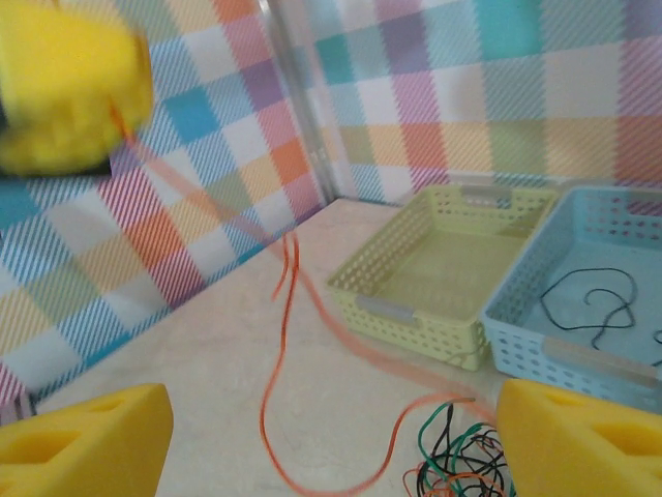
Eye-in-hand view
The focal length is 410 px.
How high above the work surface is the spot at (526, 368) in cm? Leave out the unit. 2.7
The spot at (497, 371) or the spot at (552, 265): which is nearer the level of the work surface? spot at (497, 371)
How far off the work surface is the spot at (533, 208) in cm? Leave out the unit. 5.7
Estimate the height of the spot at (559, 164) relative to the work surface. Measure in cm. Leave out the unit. 9.5
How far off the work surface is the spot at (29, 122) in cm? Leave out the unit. 37.6
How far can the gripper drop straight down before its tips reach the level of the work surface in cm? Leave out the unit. 30.2
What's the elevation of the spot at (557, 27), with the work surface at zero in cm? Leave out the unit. 27.9
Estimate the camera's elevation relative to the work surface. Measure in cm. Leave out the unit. 37.6
